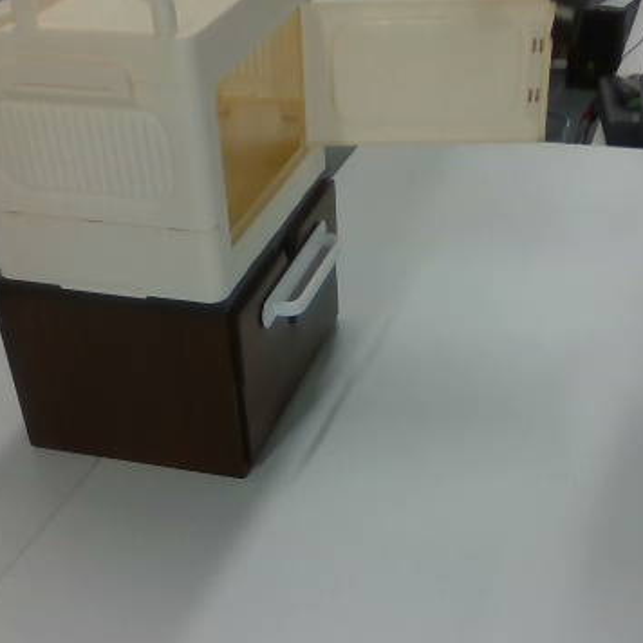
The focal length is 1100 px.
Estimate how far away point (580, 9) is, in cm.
104.1
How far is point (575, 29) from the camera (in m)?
1.053
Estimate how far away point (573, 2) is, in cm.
100.8
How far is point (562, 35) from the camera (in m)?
1.052
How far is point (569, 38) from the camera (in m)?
1.058
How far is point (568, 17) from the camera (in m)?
1.040
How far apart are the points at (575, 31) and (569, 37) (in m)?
0.007
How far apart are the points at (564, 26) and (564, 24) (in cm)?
0.2
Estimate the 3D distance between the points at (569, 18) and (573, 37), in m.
0.022
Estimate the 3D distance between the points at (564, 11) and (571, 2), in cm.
2.9
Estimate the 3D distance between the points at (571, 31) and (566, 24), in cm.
1.2
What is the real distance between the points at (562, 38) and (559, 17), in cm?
2.1
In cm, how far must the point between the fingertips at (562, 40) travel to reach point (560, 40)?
0.7
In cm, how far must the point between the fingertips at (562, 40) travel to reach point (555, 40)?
0.9
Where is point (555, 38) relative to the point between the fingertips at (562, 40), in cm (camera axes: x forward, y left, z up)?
-0.5, 0.8, 0.0
